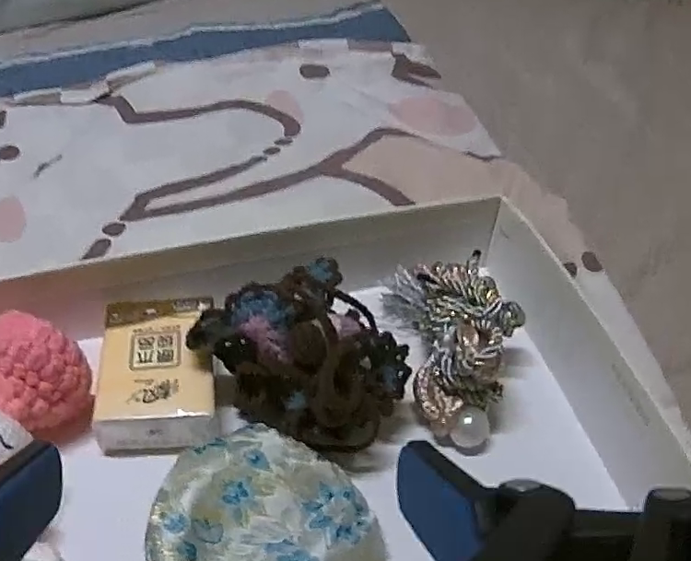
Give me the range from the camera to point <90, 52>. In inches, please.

About 22.2 inches from the camera.

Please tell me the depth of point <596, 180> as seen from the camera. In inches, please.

Point <596, 180> sits about 19.3 inches away.

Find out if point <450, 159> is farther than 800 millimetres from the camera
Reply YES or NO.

NO.

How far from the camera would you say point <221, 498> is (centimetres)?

That's 24.1 centimetres.

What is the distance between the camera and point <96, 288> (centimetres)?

Point <96, 288> sits about 31.4 centimetres away.

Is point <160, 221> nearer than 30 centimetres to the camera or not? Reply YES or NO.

NO.

